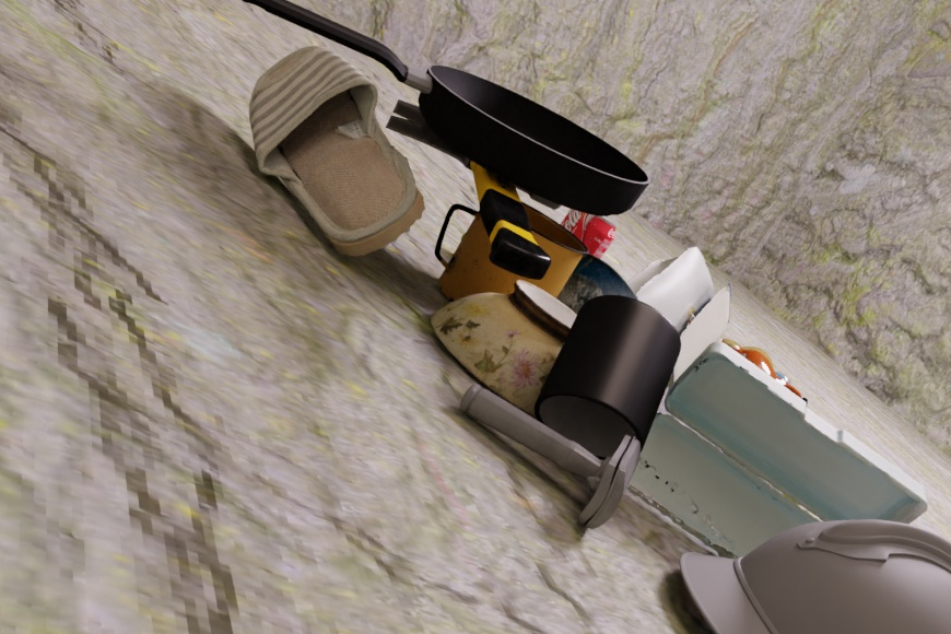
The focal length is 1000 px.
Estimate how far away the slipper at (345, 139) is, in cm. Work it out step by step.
Opposite edges: (263, 73), (411, 226)
Physical span parallel to the image plane ≈ 17.3 cm
Span in pixels = √((411 − 263)² + (226 − 73)²) = 213 px
Distance = focal length × physical span / span in pixels = 1000 × 17.3 / 213 = 81.2 cm
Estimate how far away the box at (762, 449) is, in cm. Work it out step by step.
Opposite edges: (690, 364), (909, 523)
Physical span parallel to the image plane ≈ 19.3 cm
Span in pixels = √((909 − 690)² + (523 − 364)²) = 271 px
Distance = focal length × physical span / span in pixels = 1000 × 19.3 / 271 = 71.2 cm
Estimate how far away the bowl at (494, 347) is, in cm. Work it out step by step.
Opposite edges: (430, 317), (543, 386)
Physical span parallel to the image plane ≈ 10.1 cm
Span in pixels = √((543 − 430)² + (386 − 317)²) = 132 px
Distance = focal length × physical span / span in pixels = 1000 × 10.1 / 132 = 76.5 cm
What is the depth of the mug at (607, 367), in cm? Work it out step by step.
Opposite edges: (645, 303), (578, 444)
Physical span parallel to the image plane ≈ 11.0 cm
Span in pixels = √((645 − 578)² + (444 − 303)²) = 156 px
Distance = focal length × physical span / span in pixels = 1000 × 11.0 / 156 = 70.5 cm
